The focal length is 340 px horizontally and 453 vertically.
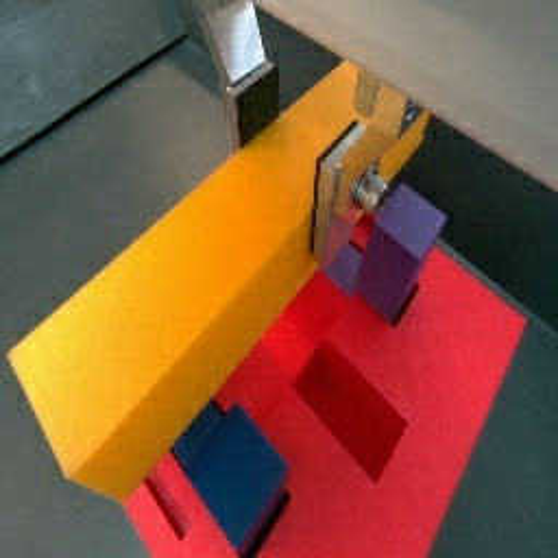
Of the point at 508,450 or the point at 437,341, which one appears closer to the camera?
the point at 437,341

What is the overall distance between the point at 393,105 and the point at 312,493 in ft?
0.49

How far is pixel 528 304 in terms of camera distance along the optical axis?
285 millimetres

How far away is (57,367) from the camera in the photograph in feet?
0.30

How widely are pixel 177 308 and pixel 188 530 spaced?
0.12 metres

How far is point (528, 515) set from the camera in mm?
226

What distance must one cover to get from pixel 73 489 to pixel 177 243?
0.640 ft

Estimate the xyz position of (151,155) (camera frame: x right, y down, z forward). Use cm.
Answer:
(-13.0, -9.9, 36.3)

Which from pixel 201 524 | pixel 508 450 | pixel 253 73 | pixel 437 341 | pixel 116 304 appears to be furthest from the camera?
pixel 508 450

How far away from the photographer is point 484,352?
0.21 meters

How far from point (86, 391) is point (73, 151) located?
0.35 meters

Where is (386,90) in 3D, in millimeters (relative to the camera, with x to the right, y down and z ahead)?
(32, -40, 96)

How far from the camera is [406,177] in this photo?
0.31 metres

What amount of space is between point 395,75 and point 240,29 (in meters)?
0.08

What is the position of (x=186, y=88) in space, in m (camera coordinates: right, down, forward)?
(-0.105, -0.174, 0.411)

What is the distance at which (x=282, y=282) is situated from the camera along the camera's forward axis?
0.423ft

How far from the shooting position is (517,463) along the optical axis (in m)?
0.24

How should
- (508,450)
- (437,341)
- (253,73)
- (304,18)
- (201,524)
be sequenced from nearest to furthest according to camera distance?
(304,18)
(253,73)
(201,524)
(437,341)
(508,450)

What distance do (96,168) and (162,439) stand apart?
31.2 centimetres

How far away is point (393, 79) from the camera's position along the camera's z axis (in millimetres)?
65

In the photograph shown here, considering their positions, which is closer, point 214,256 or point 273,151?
point 214,256

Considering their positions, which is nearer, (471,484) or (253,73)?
(253,73)

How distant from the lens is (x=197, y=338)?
9.9 centimetres
